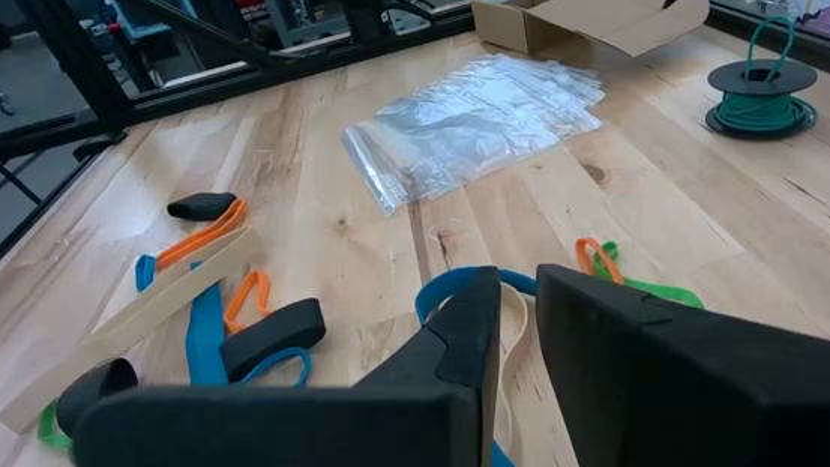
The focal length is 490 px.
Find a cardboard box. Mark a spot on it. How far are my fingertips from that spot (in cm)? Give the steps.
Where the fingertips would meet: pixel (518, 282), depth: about 10.9 cm
Cardboard box: pixel (610, 11), depth: about 51.2 cm
Forward = object depth - fingertip depth = 51.2 - 10.9 = 40.3 cm
Right of the fingertips: about 13.6 cm
Down from the fingertips: about -21.8 cm
Distance = sqrt(forward^2 + right^2 + down^2) = sqrt(40.3^2 + 13.6^2 + (-21.8)^2) = 47.8 cm
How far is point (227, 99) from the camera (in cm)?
66.2
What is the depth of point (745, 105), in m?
0.341
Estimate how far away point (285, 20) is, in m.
2.610
